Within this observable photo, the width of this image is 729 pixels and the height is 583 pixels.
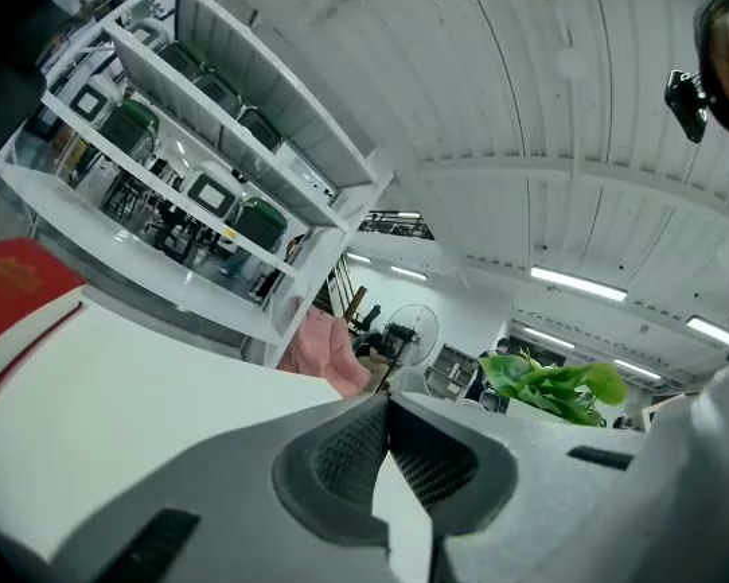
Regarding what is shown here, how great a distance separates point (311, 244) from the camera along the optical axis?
5.317 ft

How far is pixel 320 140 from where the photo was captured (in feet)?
3.894

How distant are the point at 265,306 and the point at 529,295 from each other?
4.255m

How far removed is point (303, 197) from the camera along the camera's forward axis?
109.8 centimetres

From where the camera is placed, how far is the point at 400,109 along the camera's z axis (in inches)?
62.89

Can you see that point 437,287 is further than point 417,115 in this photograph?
Yes

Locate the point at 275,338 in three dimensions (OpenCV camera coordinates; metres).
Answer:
(-0.550, 0.285, 1.184)

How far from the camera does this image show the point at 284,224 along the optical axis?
1139 mm

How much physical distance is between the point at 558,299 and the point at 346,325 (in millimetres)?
3633

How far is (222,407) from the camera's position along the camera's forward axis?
0.849 ft

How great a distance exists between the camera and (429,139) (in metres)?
1.765

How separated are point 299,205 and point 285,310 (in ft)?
2.513

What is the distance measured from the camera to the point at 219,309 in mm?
1060

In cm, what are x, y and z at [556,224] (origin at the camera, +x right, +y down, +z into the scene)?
(208.6, -76.1, 161.2)

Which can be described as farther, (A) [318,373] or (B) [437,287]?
(B) [437,287]

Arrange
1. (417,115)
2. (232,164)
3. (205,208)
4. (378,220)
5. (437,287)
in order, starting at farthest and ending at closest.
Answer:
(378,220)
(437,287)
(417,115)
(232,164)
(205,208)

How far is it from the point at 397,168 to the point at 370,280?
382.4 centimetres

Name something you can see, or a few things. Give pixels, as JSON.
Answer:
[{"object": "book", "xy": [4, 290]}]
